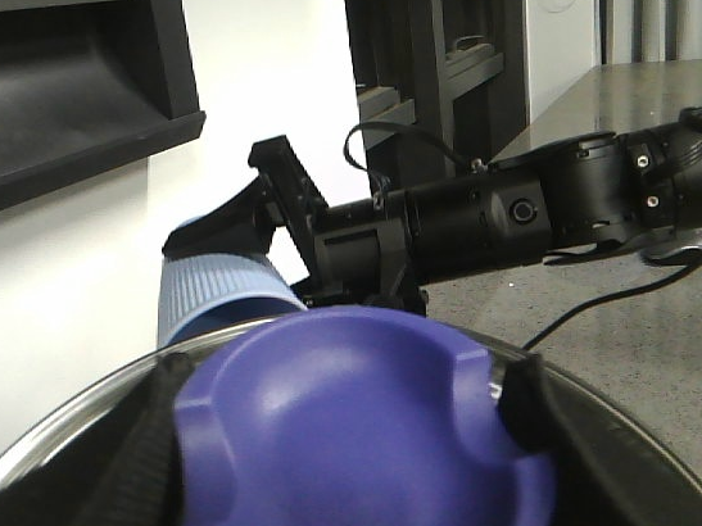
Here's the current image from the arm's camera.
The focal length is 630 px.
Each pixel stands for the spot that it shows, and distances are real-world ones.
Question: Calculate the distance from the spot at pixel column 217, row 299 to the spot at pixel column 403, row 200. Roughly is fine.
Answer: 12cm

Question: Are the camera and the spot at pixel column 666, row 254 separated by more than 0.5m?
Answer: Yes

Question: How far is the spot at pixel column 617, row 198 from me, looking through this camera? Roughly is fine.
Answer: 32cm

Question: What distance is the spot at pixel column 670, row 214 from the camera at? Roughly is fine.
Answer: 32cm

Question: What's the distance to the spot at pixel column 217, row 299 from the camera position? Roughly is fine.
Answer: 32cm

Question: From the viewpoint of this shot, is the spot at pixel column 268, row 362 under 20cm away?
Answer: Yes

